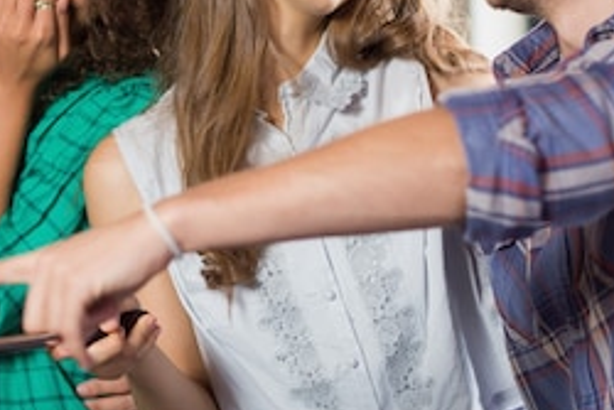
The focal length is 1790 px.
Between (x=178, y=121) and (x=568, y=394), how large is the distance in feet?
2.09

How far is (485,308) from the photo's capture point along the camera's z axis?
231 centimetres

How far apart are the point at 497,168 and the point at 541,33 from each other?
2.25 feet

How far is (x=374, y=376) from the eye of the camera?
2221 millimetres

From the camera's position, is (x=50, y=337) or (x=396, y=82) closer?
(x=50, y=337)

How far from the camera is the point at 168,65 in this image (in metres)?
2.41

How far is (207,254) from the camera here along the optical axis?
2237 mm

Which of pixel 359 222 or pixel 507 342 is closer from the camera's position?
pixel 359 222

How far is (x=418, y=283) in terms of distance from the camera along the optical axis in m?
2.24

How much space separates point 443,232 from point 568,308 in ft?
1.17

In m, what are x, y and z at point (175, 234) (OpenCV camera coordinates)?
(-0.11, 0.02, 1.43)

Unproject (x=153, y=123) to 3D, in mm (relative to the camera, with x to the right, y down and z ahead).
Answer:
(-203, -107, 2365)

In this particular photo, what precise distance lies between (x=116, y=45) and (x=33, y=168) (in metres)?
0.20

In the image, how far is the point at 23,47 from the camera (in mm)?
2370

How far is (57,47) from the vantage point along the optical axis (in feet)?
7.90

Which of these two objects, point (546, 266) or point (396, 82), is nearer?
point (546, 266)

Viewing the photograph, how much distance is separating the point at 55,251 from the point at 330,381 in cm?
83

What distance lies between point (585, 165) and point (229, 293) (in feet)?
2.96

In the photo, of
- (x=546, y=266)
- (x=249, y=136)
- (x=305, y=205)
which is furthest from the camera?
(x=249, y=136)

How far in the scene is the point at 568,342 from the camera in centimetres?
194

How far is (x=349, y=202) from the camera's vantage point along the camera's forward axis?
1.41 metres

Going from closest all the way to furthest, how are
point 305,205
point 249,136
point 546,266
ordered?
point 305,205 < point 546,266 < point 249,136

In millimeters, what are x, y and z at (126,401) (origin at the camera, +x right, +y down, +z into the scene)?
(-235, 255, 2320)
